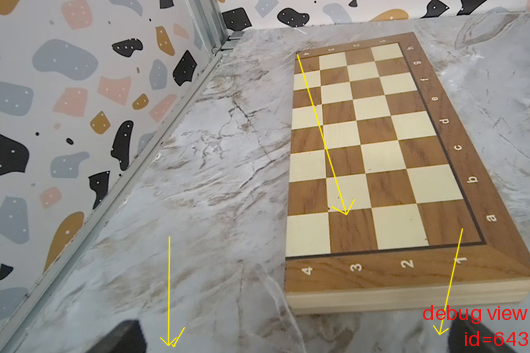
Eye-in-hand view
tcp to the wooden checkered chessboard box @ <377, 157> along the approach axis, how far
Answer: 125 mm.
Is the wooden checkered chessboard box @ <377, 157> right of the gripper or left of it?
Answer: Right.
